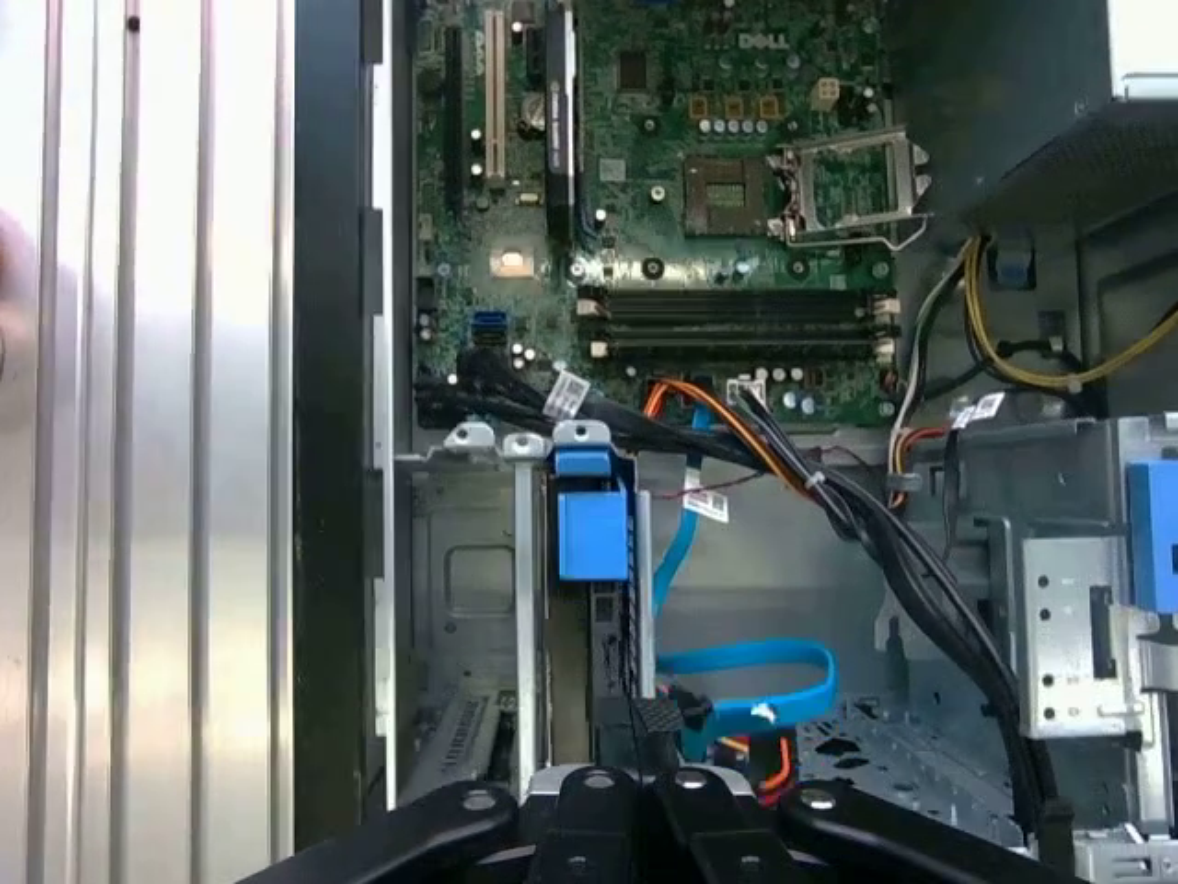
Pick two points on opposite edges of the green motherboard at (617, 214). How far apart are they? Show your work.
Real size ~ 23.3 cm
Edges: (418, 214), (878, 214)
Size in the image = 878 - 418 = 460 px
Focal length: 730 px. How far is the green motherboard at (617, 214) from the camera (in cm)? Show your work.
Distance from the camera = focal length * real size / size in the image = 730 * 23.3 / 460 = 37.0 cm
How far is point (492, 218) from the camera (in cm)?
36.8
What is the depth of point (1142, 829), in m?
0.22
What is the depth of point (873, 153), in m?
0.37
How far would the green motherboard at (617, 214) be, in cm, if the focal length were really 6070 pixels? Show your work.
Distance from the camera = focal length * real size / size in the image = 6070 * 23.3 / 460 = 307.5 cm
